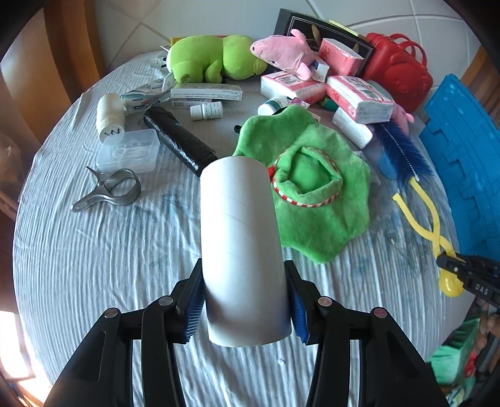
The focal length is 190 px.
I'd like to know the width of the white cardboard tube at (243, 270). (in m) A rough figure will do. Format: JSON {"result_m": 0.04}
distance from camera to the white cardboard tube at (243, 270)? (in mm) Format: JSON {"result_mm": 84}
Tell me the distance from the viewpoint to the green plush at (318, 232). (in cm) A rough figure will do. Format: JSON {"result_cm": 22}
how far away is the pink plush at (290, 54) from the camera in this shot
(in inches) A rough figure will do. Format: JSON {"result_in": 10}
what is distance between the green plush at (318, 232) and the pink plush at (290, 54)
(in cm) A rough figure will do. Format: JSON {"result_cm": 30}
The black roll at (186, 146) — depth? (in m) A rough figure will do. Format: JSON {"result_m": 0.23}
